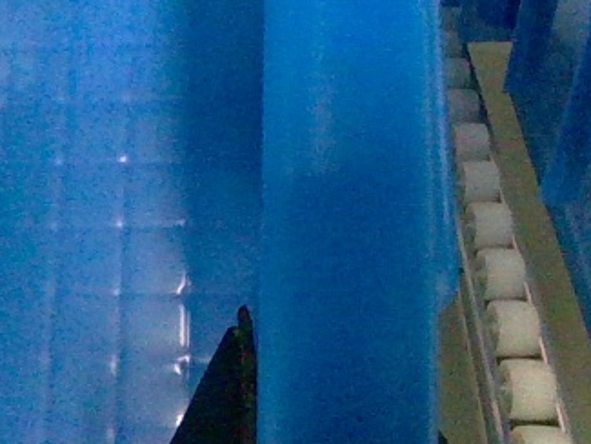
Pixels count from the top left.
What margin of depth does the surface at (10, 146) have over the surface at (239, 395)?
Around 15.0 cm.
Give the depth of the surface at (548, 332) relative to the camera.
Around 41.2 cm.
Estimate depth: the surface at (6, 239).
Around 22.5 cm.
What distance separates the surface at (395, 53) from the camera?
Around 6.8 cm.
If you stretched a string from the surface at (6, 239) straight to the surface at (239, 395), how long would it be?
Around 16.7 cm.
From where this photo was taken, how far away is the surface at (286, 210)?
Around 6.7 cm.
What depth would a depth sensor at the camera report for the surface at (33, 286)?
Around 22.2 cm.
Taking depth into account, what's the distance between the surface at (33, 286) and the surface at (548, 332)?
Around 29.0 cm.
